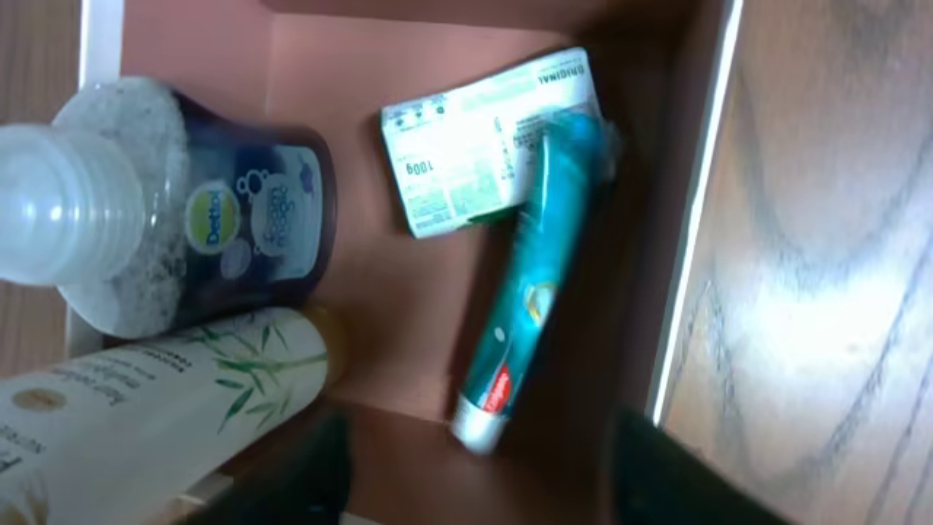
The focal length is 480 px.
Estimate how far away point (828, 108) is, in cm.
18.4
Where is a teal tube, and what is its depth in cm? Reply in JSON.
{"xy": [572, 150], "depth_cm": 17.8}
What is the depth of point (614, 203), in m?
0.202
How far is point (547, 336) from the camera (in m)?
0.214
